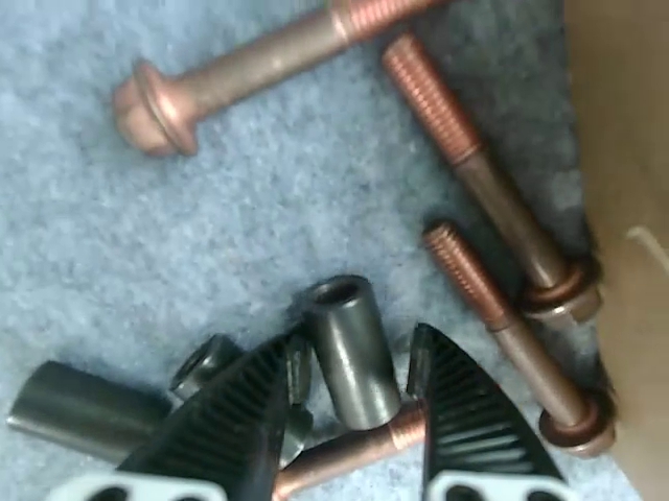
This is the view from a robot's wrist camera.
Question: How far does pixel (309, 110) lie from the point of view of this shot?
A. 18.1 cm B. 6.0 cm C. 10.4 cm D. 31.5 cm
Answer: C. 10.4 cm

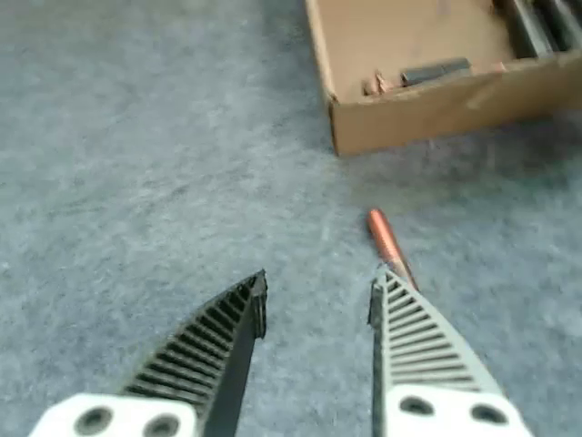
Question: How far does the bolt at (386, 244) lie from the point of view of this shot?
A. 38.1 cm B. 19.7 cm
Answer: B. 19.7 cm

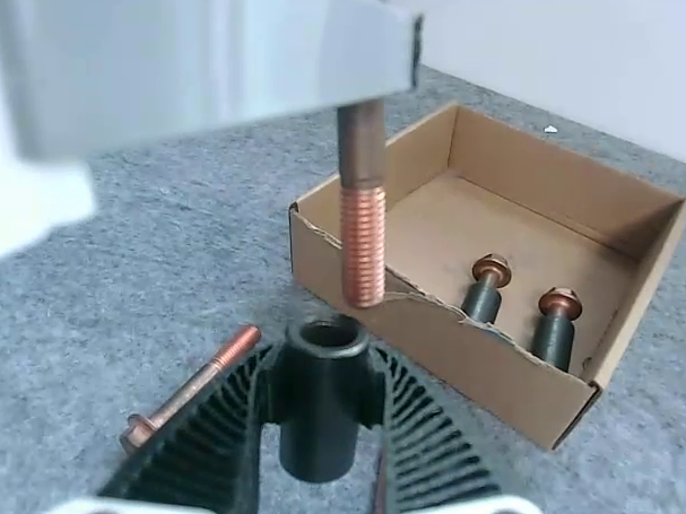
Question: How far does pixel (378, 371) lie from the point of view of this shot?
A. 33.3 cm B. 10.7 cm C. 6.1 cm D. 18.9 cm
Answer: B. 10.7 cm

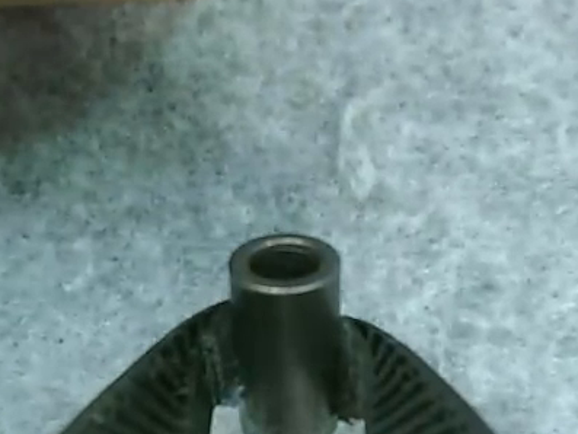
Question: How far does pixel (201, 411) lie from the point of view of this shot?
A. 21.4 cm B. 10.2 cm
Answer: B. 10.2 cm

